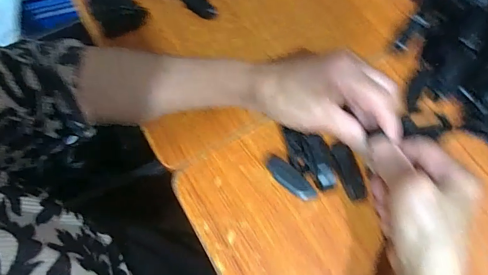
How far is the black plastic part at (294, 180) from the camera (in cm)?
32.4
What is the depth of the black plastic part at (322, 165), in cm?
32.7
